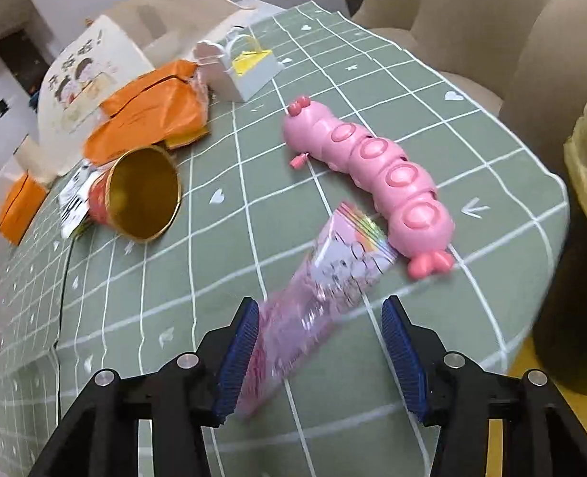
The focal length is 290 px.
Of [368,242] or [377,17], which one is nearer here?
[368,242]

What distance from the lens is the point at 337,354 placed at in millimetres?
127

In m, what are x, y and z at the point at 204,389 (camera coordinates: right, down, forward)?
(-0.025, 0.041, 0.071)

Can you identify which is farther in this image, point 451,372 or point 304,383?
point 304,383

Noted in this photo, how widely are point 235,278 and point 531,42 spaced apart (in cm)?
34.9

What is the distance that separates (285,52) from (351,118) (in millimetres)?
203

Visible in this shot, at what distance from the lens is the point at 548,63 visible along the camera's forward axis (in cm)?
16.5

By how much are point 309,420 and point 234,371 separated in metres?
0.06

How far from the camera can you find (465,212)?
13.6 cm

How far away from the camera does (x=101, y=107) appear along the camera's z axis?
262 mm

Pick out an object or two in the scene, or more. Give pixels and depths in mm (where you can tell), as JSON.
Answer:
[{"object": "pink caterpillar toy", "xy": [376, 167], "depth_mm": 144}, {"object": "long pink transparent wrapper", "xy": [319, 291]}, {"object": "small white gift bag", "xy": [242, 67], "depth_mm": 267}]

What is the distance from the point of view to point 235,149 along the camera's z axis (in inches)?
9.47

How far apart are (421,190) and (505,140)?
88mm

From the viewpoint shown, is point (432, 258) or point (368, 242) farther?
point (368, 242)

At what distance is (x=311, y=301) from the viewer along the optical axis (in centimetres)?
13.6

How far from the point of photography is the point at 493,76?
0.56 meters

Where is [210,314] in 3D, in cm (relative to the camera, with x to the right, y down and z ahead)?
(-4.9, 4.5, 16.5)

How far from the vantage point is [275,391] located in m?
0.13
